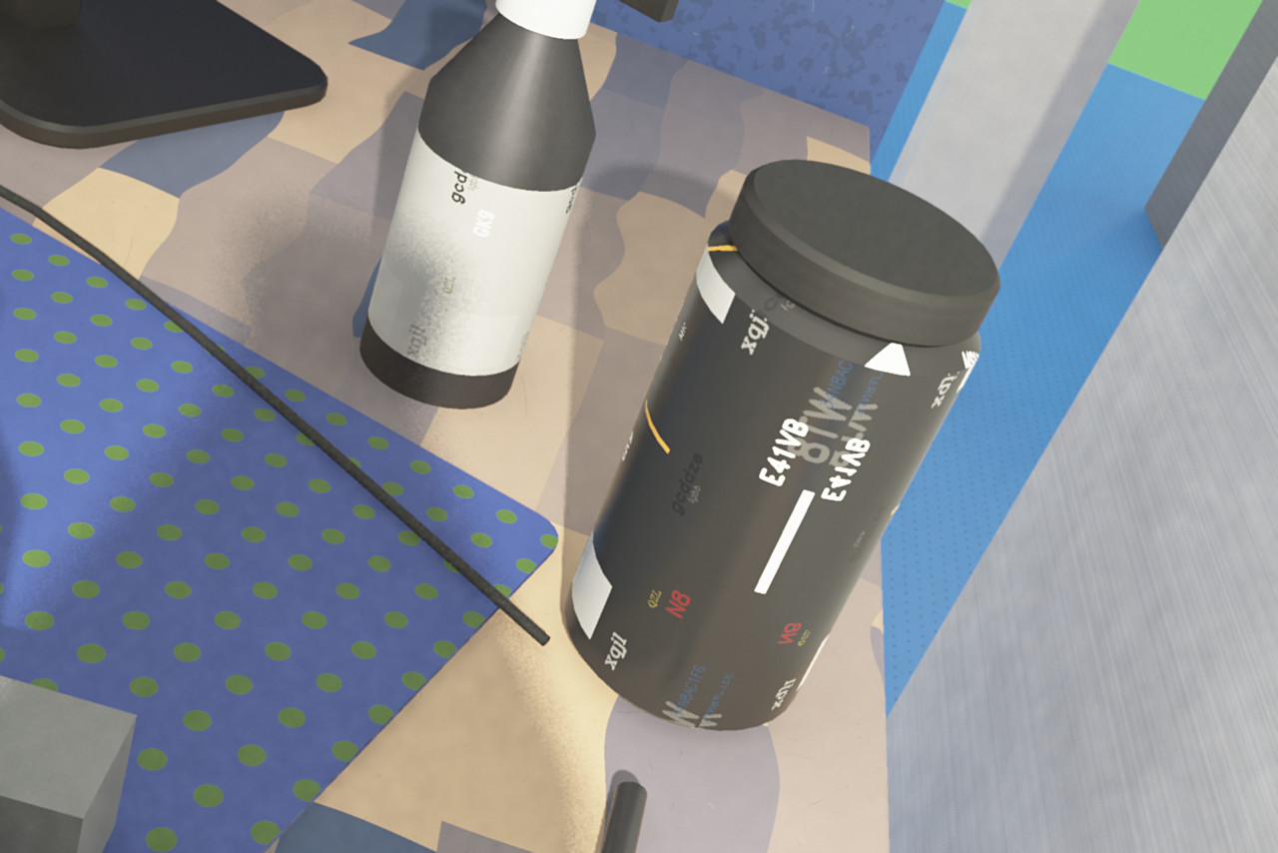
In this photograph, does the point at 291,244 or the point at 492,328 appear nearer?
the point at 492,328

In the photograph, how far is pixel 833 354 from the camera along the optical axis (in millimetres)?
351

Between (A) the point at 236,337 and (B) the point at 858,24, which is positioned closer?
(A) the point at 236,337

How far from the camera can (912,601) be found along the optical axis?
1.84 meters

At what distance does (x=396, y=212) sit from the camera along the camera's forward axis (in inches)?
19.63

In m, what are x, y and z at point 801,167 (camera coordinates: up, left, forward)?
(0.069, -0.043, 0.388)

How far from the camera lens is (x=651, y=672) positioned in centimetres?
41.0

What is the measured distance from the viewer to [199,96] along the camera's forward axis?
63.1cm

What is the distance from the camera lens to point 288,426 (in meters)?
0.48

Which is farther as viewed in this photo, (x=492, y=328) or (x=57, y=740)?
(x=492, y=328)

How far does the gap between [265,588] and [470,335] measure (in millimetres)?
127

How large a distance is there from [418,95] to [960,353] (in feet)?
1.44

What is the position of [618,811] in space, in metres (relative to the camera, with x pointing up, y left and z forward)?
(-0.100, 0.005, 0.380)

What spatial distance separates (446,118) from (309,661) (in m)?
0.18

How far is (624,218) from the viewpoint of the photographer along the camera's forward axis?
0.69 m

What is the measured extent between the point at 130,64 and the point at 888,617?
52.38 inches

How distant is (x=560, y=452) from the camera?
0.52 metres

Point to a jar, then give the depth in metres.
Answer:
(776,440), 0.365 metres
